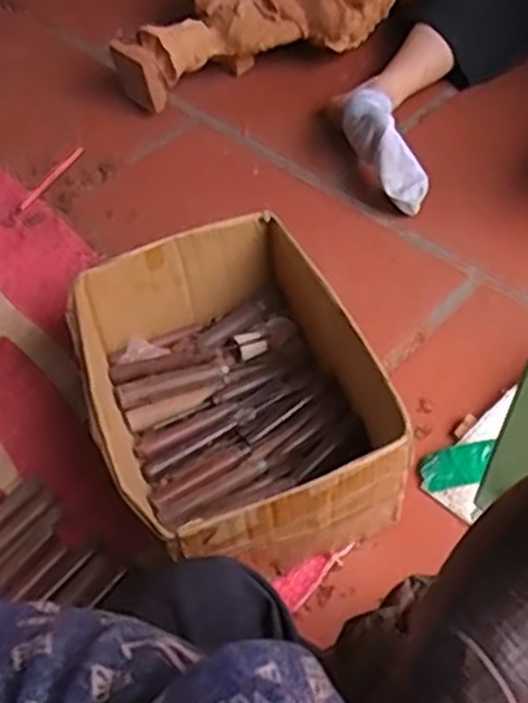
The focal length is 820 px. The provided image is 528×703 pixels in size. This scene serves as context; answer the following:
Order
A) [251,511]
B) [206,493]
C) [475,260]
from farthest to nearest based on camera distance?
[475,260] > [206,493] > [251,511]

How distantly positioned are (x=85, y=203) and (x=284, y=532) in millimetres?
603

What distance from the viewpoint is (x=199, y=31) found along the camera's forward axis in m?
1.190

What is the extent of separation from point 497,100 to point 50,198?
0.659 m

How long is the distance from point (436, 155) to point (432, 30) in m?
0.189

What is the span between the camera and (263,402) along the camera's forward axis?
86.1 centimetres

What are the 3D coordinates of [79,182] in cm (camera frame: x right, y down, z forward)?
(-25.1, -23.1, 114.1)

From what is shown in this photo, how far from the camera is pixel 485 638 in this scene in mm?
186

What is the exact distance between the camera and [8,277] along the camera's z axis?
1046 millimetres

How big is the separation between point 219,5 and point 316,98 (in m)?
0.193

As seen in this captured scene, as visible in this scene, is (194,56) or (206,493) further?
(194,56)

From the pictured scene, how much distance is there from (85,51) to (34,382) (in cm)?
68.7

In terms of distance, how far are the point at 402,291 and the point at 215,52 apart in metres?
0.485

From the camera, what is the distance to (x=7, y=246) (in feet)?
3.510

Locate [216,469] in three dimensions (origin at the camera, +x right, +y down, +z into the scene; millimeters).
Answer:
(-47, 117, 810)

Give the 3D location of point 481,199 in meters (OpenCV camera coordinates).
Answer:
(0.291, -0.203, 1.077)

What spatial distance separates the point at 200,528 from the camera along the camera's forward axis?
651 millimetres

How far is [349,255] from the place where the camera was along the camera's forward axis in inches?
39.48

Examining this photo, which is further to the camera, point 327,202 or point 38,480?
point 327,202

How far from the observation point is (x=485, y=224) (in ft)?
3.449

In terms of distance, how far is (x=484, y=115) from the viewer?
3.892 ft

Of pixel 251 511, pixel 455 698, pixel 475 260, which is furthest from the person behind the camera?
pixel 475 260

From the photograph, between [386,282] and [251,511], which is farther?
[386,282]
